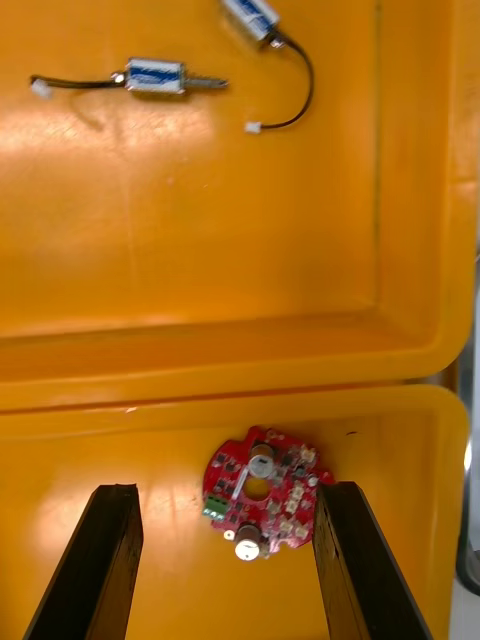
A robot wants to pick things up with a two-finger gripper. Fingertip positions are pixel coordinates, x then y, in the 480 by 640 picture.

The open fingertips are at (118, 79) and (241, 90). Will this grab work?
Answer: Yes

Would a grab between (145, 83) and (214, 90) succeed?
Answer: No

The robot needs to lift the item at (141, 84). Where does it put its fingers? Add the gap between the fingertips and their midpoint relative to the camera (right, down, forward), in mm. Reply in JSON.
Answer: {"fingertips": [[176, 122], [184, 49]], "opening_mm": 38, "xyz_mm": [-28, -125, 218]}

